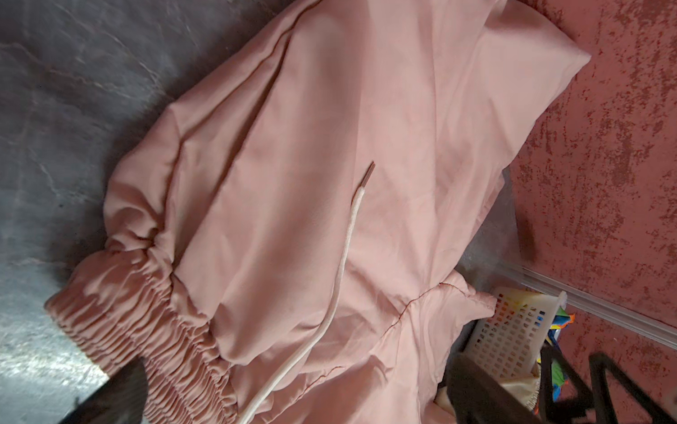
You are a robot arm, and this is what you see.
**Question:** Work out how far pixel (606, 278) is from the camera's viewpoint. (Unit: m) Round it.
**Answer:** 0.74 metres or so.

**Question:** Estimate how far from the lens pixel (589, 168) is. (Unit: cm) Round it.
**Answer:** I'd estimate 49 centimetres.

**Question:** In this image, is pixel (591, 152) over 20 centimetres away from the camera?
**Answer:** Yep

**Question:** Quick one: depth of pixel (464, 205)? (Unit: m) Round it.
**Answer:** Roughly 0.37 metres.

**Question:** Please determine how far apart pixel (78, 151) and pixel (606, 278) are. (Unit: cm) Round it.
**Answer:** Approximately 93 centimetres.

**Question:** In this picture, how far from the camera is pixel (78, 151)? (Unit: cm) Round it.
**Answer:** It's about 11 centimetres away.

